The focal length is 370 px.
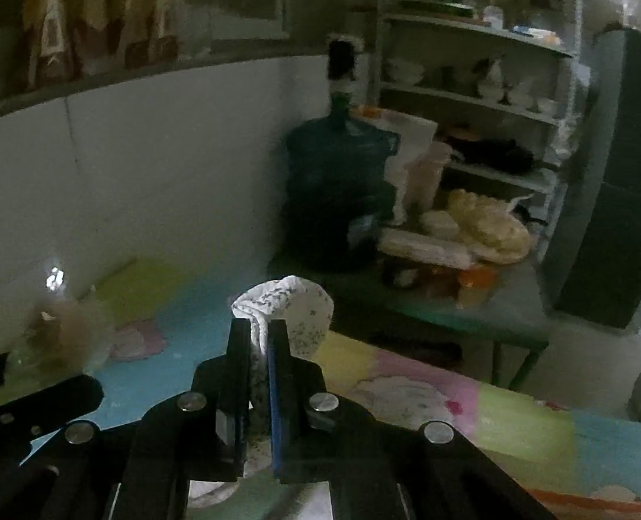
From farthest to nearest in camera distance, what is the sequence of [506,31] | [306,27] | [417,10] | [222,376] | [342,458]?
1. [417,10]
2. [506,31]
3. [306,27]
4. [222,376]
5. [342,458]

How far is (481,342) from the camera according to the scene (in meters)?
1.355

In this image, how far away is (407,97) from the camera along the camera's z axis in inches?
69.06

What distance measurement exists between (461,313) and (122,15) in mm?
950

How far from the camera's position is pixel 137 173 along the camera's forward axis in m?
0.472

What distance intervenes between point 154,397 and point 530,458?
369mm

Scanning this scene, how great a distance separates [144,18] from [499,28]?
5.731ft

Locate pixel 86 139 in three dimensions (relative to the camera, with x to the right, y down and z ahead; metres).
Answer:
(-0.288, -0.149, 0.368)

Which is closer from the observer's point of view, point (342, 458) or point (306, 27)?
point (342, 458)

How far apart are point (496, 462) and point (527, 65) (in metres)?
1.925

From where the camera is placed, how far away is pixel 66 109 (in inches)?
12.80

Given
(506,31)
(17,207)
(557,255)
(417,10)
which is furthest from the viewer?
(557,255)

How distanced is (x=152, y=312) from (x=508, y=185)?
5.912 ft

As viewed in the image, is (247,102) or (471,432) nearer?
(471,432)

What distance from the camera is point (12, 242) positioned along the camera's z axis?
304 millimetres

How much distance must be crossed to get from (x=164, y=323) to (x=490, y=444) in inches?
14.74

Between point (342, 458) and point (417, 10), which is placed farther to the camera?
point (417, 10)

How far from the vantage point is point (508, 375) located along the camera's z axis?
3.836 ft

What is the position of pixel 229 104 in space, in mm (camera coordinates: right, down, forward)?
(-168, -298, 638)

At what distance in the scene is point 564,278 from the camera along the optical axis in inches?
62.56

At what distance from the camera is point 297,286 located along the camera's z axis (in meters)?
0.142

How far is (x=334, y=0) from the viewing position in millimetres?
1219

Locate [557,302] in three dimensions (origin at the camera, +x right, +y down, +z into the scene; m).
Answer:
(1.280, 0.243, 1.647)
